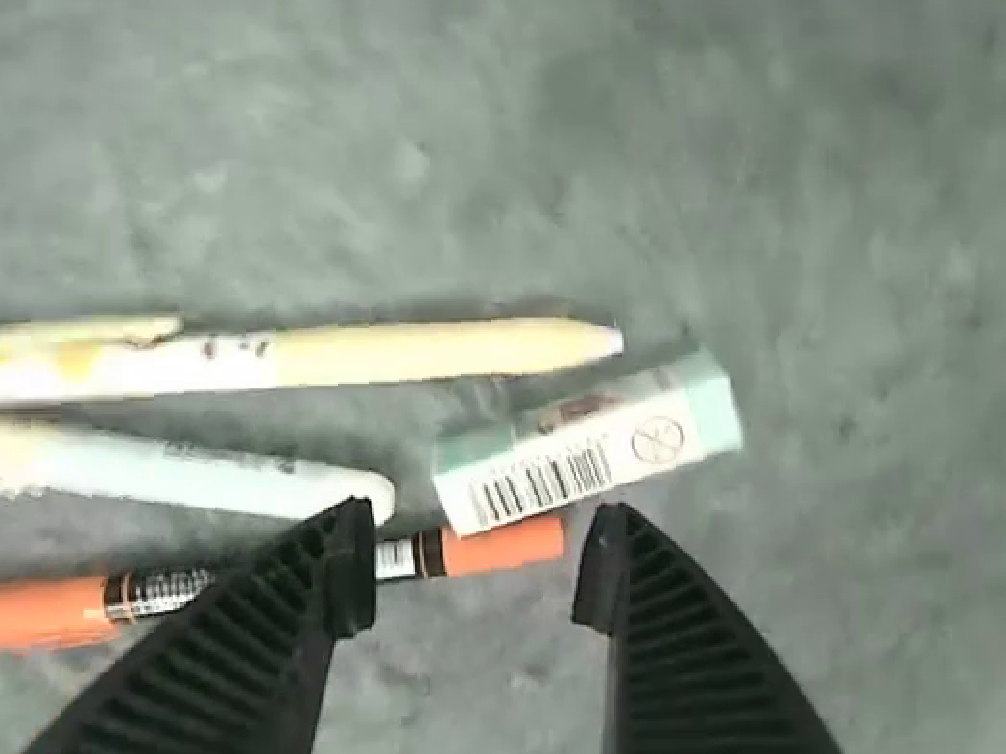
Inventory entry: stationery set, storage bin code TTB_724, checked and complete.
Looking at this photo, what's the depth of the small mint-green labelled eraser located at x=584, y=447?
6.7 in.
Report the longest visible dimension of the small mint-green labelled eraser located at x=584, y=447.
2.4 in.
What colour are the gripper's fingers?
Black
Judging by the image, how wide do you think the small mint-green labelled eraser located at x=584, y=447 is?
0.8 in.
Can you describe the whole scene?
A few slim pens or markers, one yellow and white, one pale and one orange, reach in from the left across a mottled grey surface. Next to their ends lies a small mint-green and white block with a barcode on it. Two black ridged gripper fingers come in from the bottom of the view.
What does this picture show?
It shows a black two-fingered gripper over a grey surface with some pens or markers and a small block with a barcode label.
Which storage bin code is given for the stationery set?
The stationery set's storage bin code is TTB_724.
